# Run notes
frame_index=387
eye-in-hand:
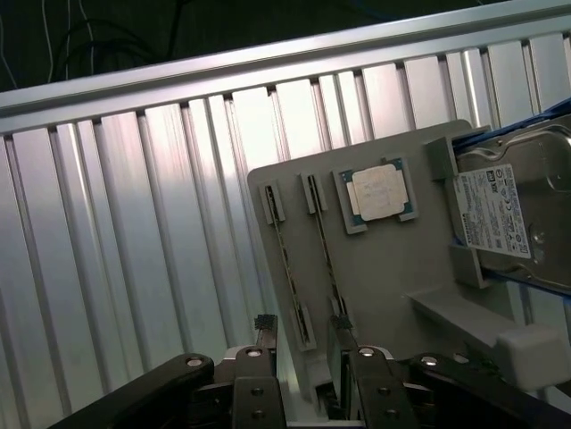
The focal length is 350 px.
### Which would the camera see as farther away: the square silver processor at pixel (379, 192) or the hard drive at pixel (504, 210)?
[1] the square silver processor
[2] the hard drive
1

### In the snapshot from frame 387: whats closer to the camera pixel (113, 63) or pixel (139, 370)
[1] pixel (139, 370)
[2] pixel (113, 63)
1

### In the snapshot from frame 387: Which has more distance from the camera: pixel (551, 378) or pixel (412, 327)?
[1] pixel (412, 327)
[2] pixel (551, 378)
1

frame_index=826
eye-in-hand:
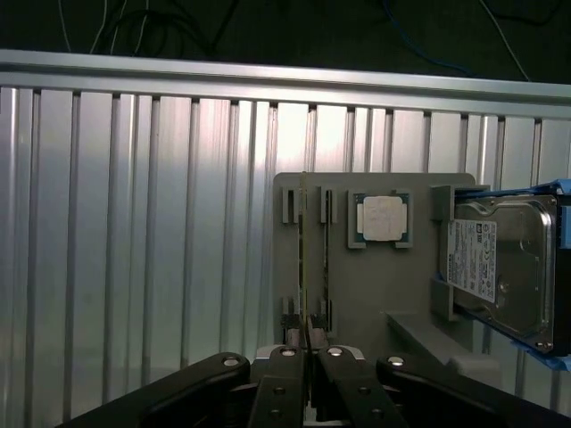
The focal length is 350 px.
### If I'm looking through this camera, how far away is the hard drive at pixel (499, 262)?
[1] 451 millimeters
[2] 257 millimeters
2

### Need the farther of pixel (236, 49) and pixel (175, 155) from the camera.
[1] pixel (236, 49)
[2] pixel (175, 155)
1

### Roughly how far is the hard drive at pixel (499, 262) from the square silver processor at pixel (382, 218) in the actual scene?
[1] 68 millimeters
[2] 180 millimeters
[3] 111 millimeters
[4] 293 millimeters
3

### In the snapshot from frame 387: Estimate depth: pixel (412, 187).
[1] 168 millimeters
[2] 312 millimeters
2

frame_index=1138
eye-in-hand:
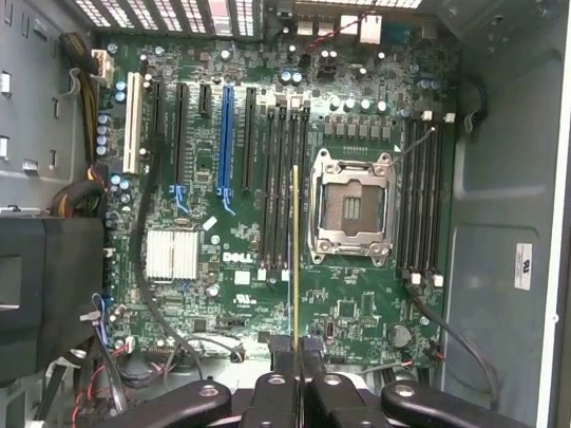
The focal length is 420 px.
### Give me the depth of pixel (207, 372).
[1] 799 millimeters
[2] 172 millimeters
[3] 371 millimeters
3

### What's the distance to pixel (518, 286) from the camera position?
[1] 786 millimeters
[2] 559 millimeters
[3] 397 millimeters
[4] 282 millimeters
4

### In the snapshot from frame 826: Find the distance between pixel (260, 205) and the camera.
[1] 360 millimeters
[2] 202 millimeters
1

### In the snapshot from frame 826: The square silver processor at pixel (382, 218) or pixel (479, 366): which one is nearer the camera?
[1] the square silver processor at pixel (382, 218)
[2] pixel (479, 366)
2

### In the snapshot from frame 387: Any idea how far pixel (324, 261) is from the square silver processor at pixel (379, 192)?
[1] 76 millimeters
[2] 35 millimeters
1

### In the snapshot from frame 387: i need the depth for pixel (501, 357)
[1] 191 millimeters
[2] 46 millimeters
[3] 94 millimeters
1

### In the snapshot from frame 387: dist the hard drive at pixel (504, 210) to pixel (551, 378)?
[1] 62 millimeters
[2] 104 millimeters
2

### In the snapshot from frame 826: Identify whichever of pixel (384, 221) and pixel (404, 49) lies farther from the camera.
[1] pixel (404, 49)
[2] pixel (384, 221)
1

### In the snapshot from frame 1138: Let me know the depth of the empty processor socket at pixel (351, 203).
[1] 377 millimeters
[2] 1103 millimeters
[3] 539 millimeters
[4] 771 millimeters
1

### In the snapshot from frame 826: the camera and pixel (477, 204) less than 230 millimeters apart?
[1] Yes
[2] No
2

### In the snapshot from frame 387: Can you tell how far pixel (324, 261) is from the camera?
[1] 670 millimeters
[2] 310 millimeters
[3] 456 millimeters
2

